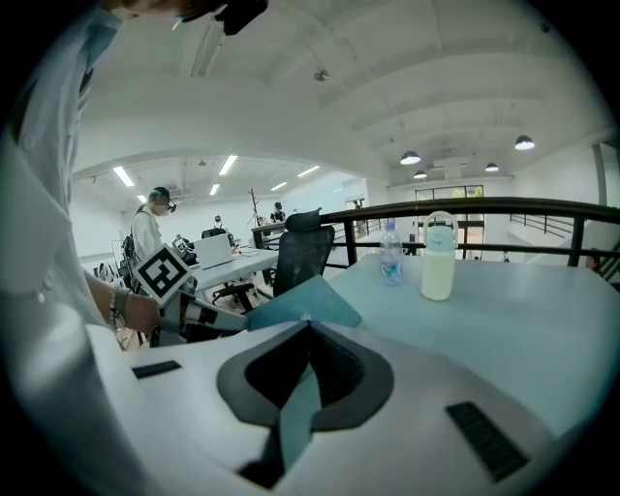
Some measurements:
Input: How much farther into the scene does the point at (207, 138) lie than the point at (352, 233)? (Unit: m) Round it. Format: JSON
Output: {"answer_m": 0.4}
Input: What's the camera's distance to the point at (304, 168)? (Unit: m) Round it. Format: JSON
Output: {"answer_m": 4.7}
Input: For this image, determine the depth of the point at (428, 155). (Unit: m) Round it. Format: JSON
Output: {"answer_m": 4.0}
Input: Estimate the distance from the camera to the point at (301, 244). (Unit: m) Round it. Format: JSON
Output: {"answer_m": 1.0}
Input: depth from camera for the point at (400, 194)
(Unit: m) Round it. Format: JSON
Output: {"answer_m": 5.6}
